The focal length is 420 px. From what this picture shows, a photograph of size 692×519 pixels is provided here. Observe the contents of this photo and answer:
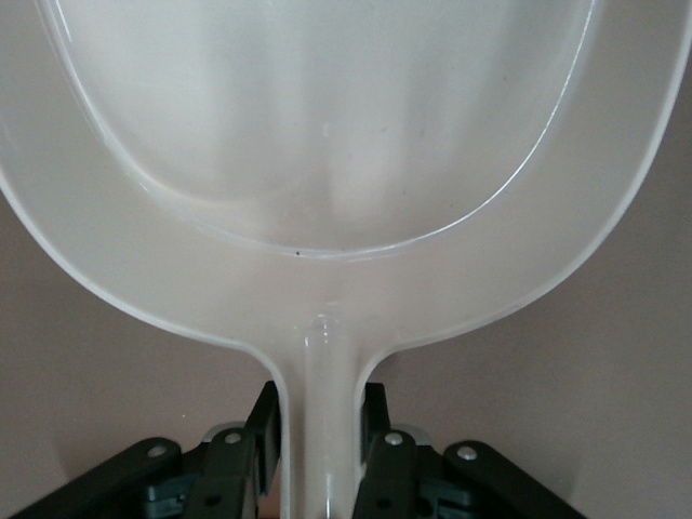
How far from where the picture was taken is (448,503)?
0.347ft

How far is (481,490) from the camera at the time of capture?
0.10 meters

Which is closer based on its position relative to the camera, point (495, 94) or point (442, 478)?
point (442, 478)

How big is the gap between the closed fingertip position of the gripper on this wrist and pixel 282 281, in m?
0.06

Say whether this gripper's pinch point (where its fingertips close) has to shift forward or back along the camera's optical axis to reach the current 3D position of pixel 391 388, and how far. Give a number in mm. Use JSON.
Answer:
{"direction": "forward", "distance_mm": 71}

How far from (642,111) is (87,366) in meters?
0.28

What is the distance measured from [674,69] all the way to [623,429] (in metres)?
0.20

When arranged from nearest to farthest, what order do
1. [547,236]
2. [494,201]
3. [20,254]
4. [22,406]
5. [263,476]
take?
[263,476]
[547,236]
[494,201]
[20,254]
[22,406]

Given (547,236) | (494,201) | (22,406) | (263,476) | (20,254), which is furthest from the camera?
(22,406)

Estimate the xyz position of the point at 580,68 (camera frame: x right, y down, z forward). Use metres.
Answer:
(0.086, -0.073, 0.155)

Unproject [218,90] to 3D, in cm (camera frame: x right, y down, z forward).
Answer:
(-5.2, -6.9, 16.6)

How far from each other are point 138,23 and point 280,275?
109 mm

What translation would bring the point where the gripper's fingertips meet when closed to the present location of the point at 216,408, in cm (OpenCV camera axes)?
(-6.7, 2.2, 8.0)

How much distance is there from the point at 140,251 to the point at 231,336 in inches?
1.88

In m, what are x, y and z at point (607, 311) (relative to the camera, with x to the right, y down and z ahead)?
(0.131, 0.024, 0.211)

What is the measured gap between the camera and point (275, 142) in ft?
0.57

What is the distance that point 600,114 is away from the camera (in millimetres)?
147

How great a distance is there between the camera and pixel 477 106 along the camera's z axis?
168mm

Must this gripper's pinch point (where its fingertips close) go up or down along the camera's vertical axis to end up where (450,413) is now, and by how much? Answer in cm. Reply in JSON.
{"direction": "down", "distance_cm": 2.4}

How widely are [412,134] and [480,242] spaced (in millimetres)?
53

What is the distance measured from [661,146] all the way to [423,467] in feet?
0.55

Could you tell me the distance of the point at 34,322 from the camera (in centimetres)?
22.3

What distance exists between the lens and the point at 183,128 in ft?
0.56

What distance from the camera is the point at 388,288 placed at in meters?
0.17

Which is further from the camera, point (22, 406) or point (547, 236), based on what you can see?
point (22, 406)

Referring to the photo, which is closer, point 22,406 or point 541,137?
point 541,137

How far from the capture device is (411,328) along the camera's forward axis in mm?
153
